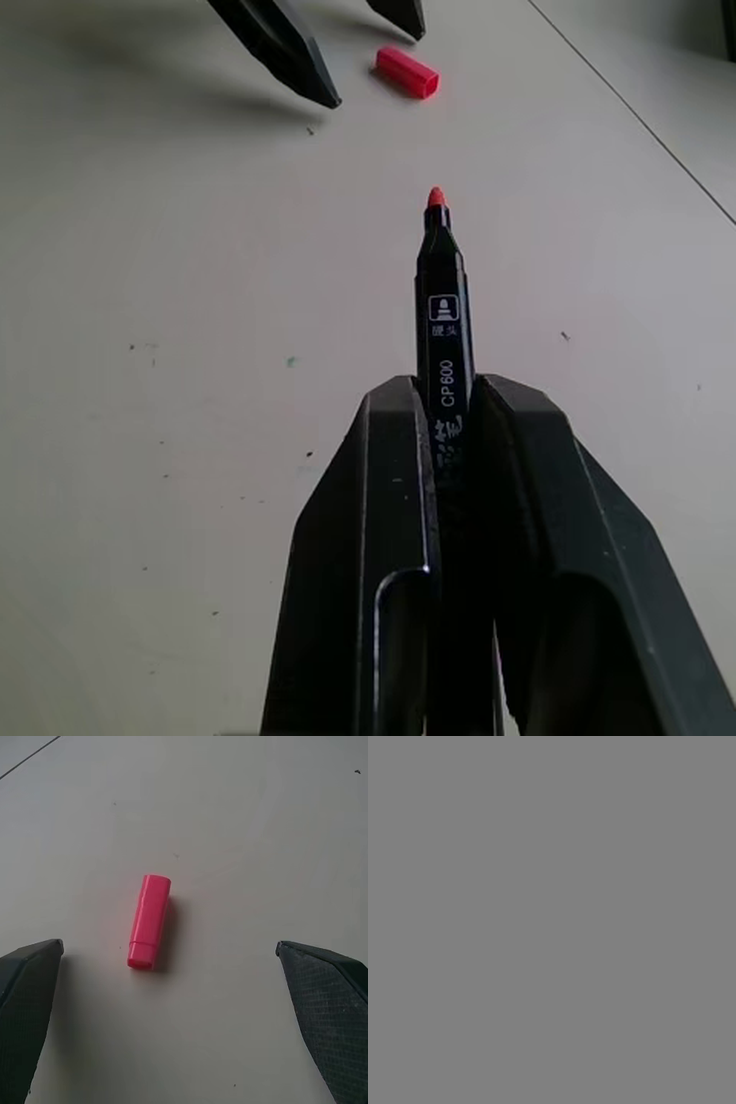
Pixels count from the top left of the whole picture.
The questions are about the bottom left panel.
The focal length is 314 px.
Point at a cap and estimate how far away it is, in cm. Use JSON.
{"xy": [148, 921], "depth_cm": 10.0}
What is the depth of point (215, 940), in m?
0.109
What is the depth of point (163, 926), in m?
0.102
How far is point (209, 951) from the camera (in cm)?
10.7
